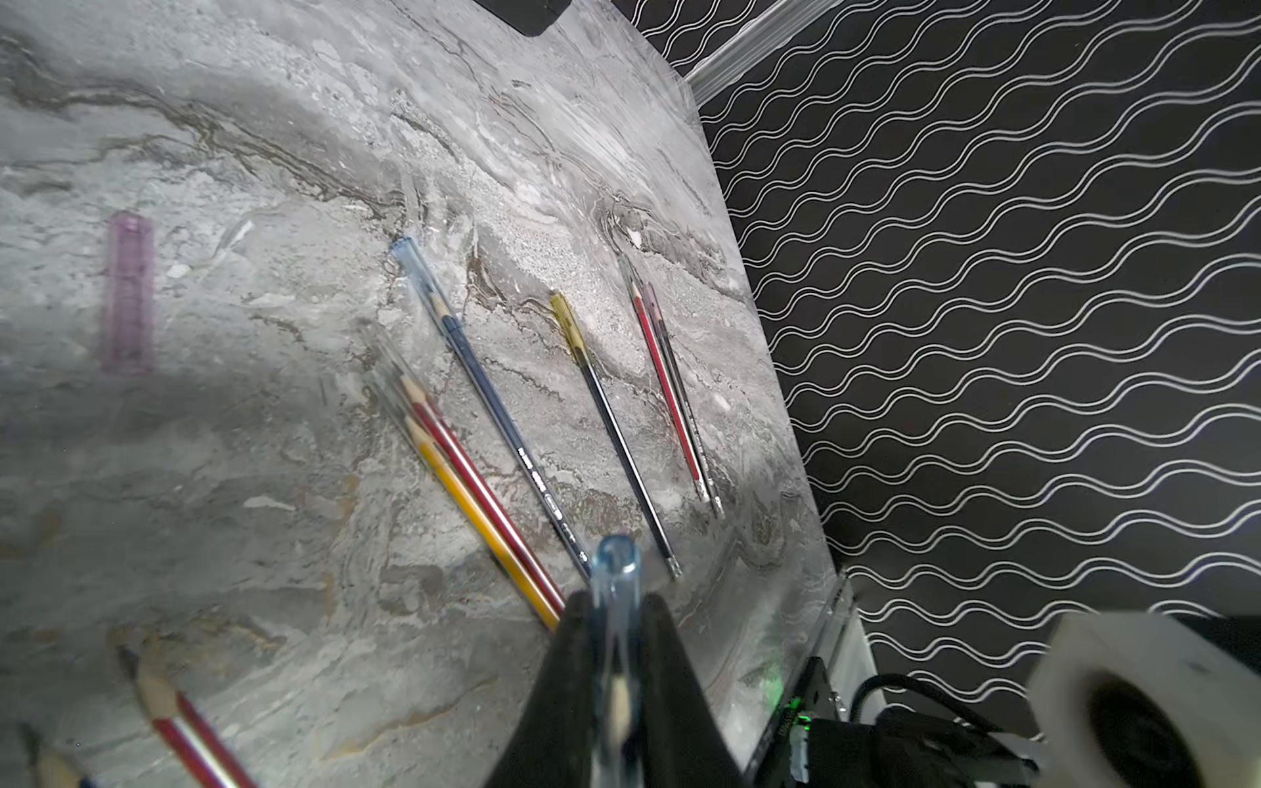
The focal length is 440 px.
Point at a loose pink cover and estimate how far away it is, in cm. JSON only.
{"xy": [128, 292], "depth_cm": 13.4}
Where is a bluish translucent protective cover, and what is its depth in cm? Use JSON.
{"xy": [616, 566], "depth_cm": 8.9}
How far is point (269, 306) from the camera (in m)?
0.163
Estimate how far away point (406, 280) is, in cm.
21.0
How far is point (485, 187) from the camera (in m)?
0.270
